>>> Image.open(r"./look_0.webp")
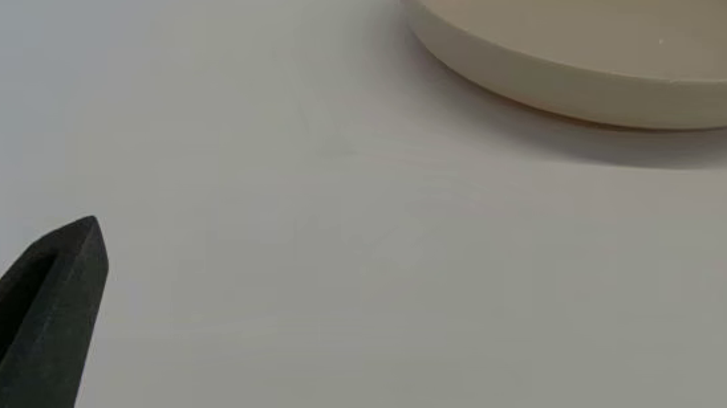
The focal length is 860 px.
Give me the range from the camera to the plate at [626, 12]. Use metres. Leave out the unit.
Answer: 0.445
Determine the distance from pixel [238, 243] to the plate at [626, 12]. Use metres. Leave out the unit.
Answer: 0.261
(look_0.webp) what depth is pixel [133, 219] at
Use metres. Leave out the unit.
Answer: 0.297
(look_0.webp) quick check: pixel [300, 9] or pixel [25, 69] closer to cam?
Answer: pixel [25, 69]
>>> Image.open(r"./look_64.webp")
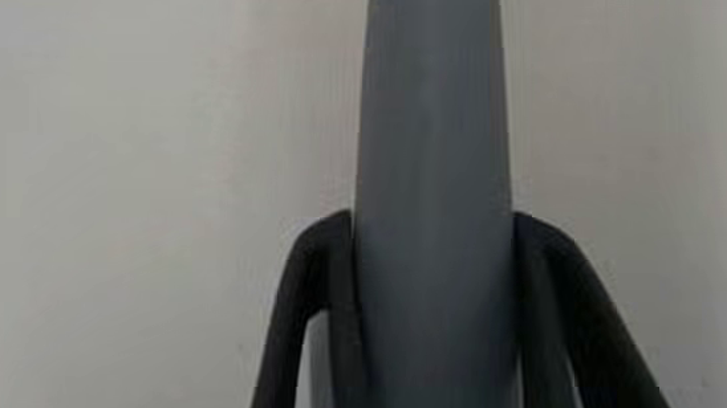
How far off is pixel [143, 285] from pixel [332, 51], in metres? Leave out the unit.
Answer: 0.053
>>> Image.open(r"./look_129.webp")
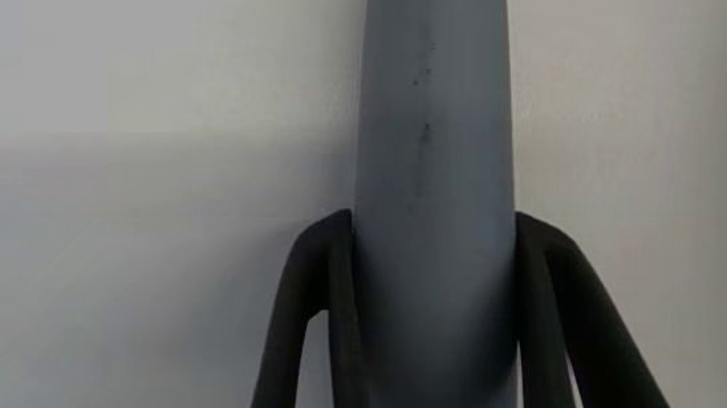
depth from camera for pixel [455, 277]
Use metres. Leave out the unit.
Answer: 0.108
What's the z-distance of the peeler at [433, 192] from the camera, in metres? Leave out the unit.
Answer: 0.110
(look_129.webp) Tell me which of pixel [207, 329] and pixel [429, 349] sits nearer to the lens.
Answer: pixel [429, 349]
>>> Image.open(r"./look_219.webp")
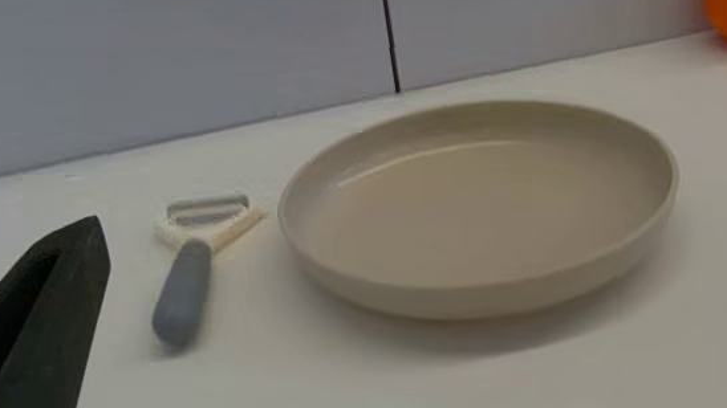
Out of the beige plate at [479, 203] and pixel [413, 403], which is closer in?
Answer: pixel [413, 403]
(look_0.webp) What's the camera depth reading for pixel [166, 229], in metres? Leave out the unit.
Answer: 0.292
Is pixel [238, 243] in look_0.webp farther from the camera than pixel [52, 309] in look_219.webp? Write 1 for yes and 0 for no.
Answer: 1
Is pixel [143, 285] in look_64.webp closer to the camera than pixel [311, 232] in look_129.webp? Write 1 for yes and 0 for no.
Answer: 0
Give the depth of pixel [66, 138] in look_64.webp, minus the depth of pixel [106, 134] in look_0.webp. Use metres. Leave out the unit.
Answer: -0.189
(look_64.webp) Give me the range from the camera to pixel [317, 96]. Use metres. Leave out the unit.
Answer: 0.153
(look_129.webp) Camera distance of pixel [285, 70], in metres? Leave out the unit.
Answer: 0.132
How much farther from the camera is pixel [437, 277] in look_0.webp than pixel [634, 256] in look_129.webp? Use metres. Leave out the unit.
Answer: 0.141
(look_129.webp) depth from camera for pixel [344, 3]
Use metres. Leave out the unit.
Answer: 0.132
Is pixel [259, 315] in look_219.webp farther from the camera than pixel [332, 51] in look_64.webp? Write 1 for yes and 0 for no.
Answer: 1
